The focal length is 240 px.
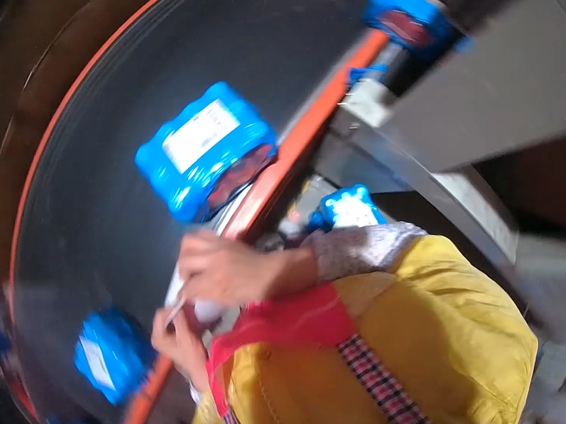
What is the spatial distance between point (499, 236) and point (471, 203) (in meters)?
0.215

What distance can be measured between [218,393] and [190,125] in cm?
42.6

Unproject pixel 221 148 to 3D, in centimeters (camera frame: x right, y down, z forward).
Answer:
(-10.7, -10.8, 39.3)

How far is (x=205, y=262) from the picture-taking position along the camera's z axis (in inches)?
9.73

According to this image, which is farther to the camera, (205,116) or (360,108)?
(360,108)

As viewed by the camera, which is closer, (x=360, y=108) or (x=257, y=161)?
(x=257, y=161)

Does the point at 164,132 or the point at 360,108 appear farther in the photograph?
the point at 360,108

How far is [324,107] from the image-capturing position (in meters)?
0.546

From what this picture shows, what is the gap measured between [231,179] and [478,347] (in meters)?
0.438

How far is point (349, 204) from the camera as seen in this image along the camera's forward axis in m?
0.775

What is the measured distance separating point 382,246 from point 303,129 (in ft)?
1.167

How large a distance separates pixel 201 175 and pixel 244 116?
0.430 ft

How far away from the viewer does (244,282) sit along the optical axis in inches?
9.92

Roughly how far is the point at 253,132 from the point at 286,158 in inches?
6.03

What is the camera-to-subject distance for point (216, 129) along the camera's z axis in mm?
394

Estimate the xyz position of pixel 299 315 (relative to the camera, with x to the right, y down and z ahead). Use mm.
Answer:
(16, 115, 246)

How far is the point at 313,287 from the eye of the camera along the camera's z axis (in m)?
0.284

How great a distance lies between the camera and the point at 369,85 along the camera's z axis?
55.0cm

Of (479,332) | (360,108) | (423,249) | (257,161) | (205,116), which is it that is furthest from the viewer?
(360,108)

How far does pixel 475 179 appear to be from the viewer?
1.795ft

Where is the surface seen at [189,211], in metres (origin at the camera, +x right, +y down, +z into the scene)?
(-0.173, 0.000, 0.419)

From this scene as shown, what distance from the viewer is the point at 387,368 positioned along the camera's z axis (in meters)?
0.148

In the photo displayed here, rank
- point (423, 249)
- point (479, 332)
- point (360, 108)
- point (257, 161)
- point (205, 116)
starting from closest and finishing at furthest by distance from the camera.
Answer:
point (479, 332)
point (423, 249)
point (205, 116)
point (257, 161)
point (360, 108)
